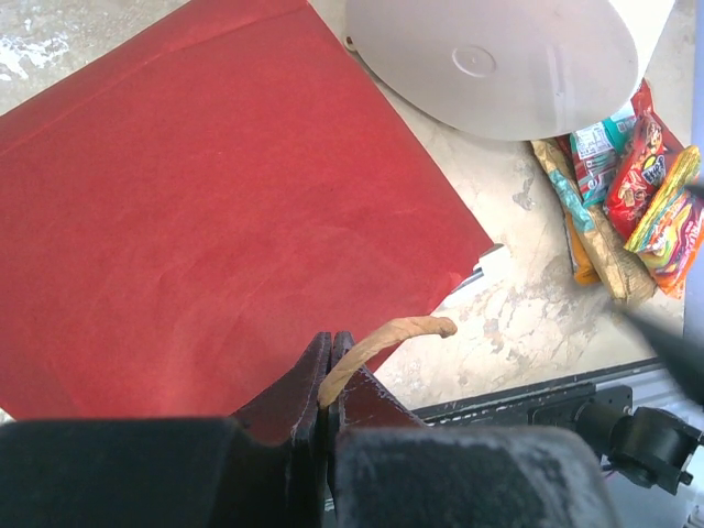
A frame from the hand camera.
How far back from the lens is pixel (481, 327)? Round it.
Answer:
Maybe 21 in.
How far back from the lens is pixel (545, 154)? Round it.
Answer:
Maybe 21 in.
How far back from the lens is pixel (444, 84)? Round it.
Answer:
Maybe 15 in.
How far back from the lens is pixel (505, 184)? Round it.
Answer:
Maybe 21 in.
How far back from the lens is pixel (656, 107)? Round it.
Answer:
Maybe 25 in.
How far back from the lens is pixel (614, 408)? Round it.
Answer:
Maybe 23 in.
